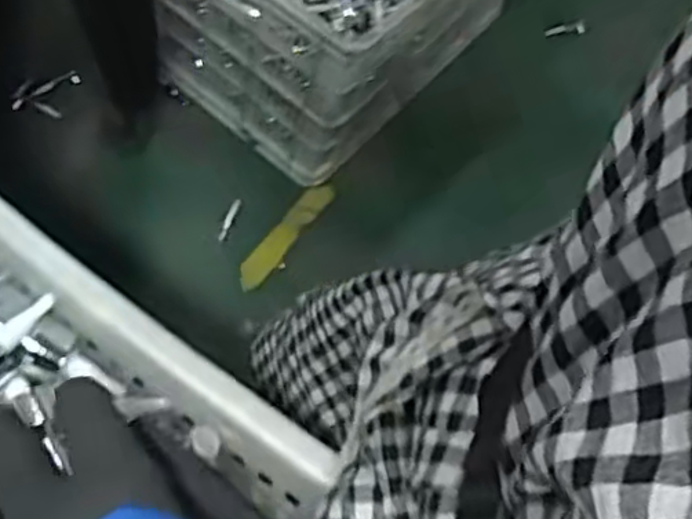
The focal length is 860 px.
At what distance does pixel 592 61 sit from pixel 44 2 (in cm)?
117.8

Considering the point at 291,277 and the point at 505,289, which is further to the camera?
the point at 291,277

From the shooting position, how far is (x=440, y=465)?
1.091 ft

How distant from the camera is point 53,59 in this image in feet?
4.942

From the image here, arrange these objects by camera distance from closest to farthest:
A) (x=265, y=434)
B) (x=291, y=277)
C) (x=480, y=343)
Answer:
(x=480, y=343), (x=265, y=434), (x=291, y=277)

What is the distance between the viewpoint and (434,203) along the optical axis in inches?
69.13

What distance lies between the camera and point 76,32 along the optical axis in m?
1.489

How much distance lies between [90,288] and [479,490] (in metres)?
0.213

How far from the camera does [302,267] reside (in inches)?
63.30

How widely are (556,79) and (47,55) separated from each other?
107.9 cm

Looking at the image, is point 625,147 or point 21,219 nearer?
point 625,147

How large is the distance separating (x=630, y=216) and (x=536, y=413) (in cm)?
7.2

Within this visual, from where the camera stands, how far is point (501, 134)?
1.865 m

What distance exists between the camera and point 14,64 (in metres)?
1.468

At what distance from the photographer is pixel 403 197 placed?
1.703 meters

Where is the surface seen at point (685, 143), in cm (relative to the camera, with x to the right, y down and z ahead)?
(7.5, -2.7, 20.3)

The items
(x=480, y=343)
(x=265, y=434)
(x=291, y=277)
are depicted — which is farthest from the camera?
(x=291, y=277)

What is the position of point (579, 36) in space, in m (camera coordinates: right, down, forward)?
(0.499, -0.487, 1.909)

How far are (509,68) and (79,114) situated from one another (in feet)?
2.981

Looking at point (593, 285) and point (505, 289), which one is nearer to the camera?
point (593, 285)

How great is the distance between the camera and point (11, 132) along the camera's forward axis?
59.45 inches

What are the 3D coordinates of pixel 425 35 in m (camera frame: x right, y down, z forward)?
(0.133, -0.389, 1.484)

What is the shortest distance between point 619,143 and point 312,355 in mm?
342
